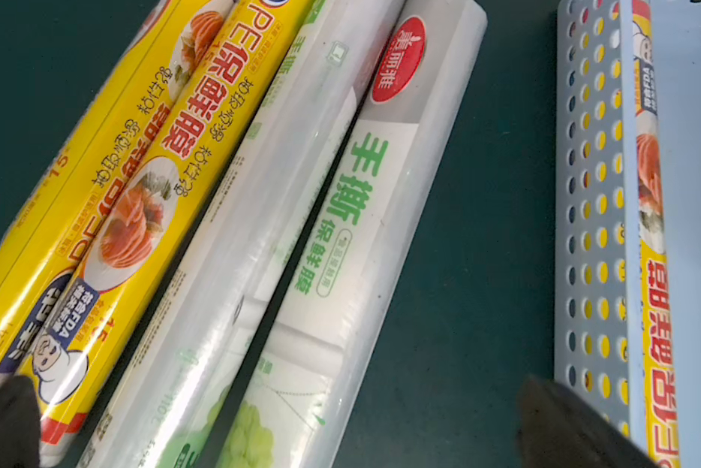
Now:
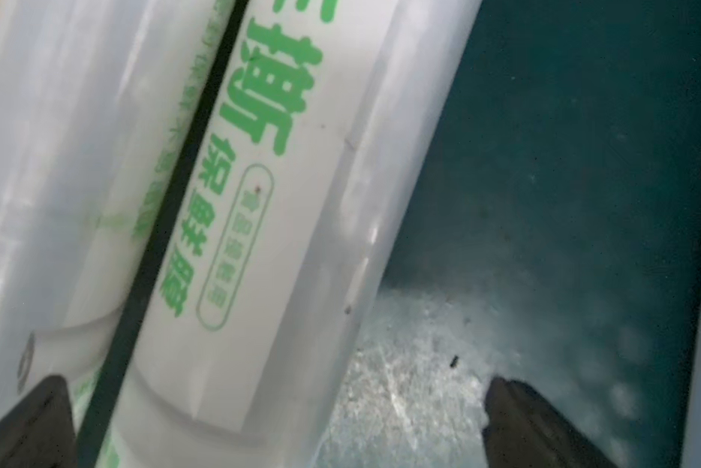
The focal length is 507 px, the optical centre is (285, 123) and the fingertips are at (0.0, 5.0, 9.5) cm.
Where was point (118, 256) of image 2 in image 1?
[277, 269]
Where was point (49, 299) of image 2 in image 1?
[249, 282]
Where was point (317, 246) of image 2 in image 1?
[368, 263]
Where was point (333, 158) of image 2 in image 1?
[375, 228]
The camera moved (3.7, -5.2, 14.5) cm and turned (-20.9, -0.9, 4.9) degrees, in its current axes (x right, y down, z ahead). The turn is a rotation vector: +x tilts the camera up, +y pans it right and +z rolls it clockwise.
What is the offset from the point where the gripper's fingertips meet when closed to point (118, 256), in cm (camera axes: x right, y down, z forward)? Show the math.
Match in image 1: (277, 269)
Lens distortion: small
Corrected for the turn = (277, 269) rotated by (20.9, 0.9, -4.9) degrees = (289, 80)
Disparity in y = 80 - 256 = -176 px
Pixels from centre = 80 - 123 = -43 px
Depth = (focal length × move down - pixels from centre × move ahead) / disparity = (507 × (-5.2) - (-43) × 14.5) / (-176) = (-2636.4 - (-623.5)) / (-176) = -2012.9 / (-176) = 11.4 cm
Right of the camera ≈ -3.8 cm
Down from the camera ≈ 2.8 cm
From the fingertips = (right, down, depth) - fingertips = (-3.8, 2.8, 11.4) - (0.0, 5.0, 9.5) = (-3.8, -2.2, 1.9) cm
Is that point where the fingertips would close? no
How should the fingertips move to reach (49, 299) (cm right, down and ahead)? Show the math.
Match in image 1: (249, 282)
Lens distortion: small
Corrected for the turn = (249, 282) rotated by (20.9, 0.9, -4.9) degrees = (264, 94)
Disparity in x = 264 - 49 = 215 px
Pixels from centre = 264 - 285 = -21 px
Depth = (focal length × move right - pixels from centre × move ahead) / disparity = (507 × 3.7 - (-21) × 14.5) / 215 = (1875.9 - (-304.5)) / 215 = 2180.4 / 215 = 10.1 cm
Right of the camera ≈ -4.7 cm
Down from the camera ≈ 3.3 cm
From the fingertips = (right, down, depth) - fingertips = (-4.7, 3.3, 10.1) - (0.0, 5.0, 9.5) = (-4.7, -1.7, 0.6) cm
Is that point where the fingertips would close? maybe
